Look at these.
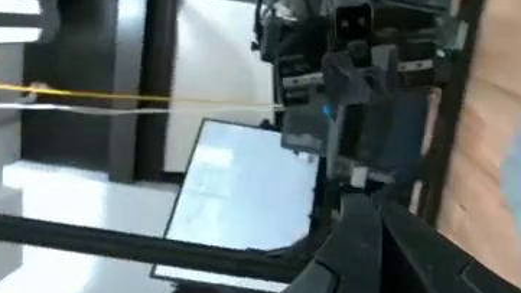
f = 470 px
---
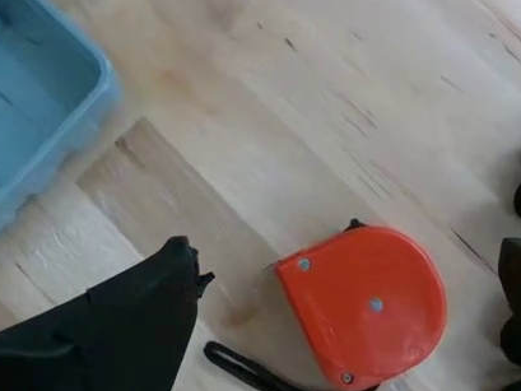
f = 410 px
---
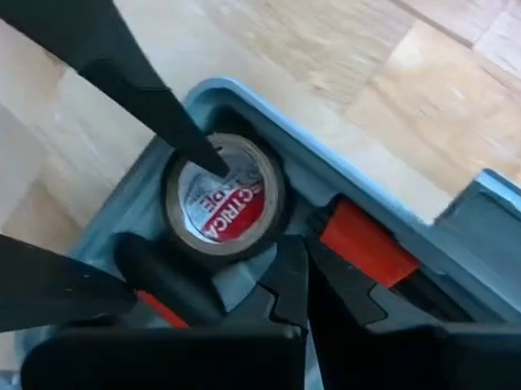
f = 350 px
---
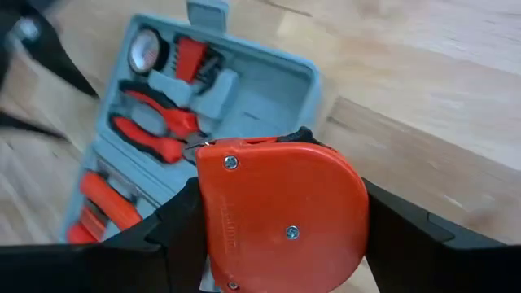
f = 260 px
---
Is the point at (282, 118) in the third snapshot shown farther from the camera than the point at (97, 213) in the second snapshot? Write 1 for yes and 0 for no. 0
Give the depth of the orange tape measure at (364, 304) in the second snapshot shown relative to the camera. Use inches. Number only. 6.2
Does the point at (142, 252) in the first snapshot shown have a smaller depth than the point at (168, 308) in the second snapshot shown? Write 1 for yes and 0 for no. 0
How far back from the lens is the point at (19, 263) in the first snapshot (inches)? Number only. 145.3
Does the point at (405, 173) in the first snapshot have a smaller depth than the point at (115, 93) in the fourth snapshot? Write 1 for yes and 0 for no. 0
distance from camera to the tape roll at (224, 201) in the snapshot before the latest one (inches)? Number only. 4.9
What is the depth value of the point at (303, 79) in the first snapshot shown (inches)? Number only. 20.1
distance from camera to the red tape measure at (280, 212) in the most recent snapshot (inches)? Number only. 3.3
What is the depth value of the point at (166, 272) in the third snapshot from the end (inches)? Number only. 3.4
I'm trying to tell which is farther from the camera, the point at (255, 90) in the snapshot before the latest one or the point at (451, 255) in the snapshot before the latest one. point at (255, 90) in the snapshot before the latest one
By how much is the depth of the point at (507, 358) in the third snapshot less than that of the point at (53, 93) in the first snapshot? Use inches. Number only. 140.0
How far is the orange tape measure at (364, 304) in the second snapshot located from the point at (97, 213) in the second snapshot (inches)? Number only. 5.0
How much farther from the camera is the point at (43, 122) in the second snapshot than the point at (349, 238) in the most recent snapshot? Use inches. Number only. 4.7
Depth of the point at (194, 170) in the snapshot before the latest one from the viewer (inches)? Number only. 4.9
